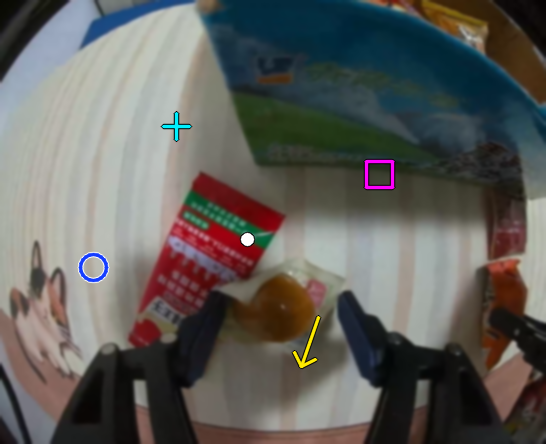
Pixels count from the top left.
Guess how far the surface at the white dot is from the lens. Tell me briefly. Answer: Roughly 12.5 centimeters from the viewpoint.
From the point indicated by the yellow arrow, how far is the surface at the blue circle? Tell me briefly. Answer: Approximately 16.8 centimeters.
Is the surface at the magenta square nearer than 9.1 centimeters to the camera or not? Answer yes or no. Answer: no
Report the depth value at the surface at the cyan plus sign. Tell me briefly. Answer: Around 13.3 centimeters.
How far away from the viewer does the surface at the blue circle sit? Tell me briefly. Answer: I'd estimate 12.5 centimeters.
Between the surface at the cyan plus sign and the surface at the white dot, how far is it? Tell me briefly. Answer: About 9.3 centimeters.
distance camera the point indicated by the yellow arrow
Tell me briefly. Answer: It's about 12.3 centimeters away.
